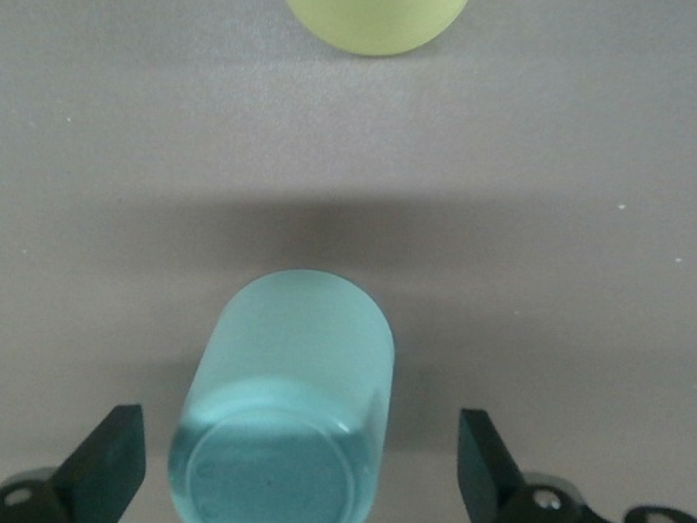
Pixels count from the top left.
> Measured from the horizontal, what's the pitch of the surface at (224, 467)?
2°
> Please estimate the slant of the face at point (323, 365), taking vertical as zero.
6°
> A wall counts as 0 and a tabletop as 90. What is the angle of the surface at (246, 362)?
7°
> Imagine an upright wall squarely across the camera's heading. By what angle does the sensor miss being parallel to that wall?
78°
